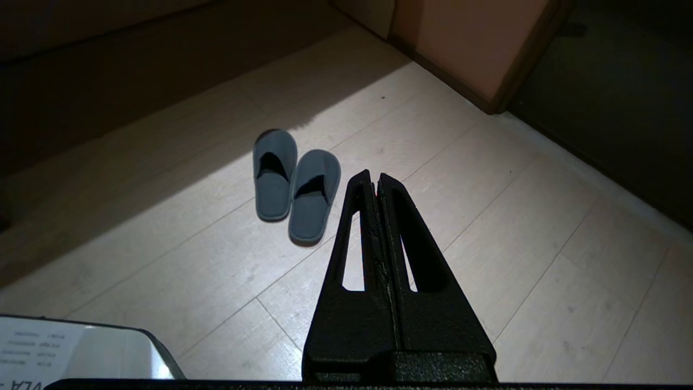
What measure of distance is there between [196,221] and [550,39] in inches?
40.04

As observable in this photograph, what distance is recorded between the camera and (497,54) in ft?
3.35

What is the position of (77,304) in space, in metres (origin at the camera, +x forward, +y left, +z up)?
(0.656, 0.520, -0.208)

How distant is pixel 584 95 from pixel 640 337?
24.70 inches

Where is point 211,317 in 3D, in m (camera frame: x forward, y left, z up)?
(0.675, 0.269, -0.238)

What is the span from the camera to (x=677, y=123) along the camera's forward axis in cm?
86.3

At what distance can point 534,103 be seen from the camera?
107.8cm

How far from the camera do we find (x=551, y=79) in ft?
3.29

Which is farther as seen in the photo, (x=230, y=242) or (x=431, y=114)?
(x=431, y=114)

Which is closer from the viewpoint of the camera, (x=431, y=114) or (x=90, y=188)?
(x=90, y=188)

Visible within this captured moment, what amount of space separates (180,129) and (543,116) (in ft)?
3.51

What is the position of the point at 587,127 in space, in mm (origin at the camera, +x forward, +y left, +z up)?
(1010, -692, 198)

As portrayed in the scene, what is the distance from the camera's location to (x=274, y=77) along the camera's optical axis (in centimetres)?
108.0

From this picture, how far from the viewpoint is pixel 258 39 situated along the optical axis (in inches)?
46.15

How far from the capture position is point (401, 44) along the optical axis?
123.4 centimetres

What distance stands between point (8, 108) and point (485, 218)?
1.26 metres

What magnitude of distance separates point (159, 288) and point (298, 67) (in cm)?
76.5

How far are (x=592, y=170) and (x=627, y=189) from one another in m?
0.11

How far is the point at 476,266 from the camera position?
818 millimetres

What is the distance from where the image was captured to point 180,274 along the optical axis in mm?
714
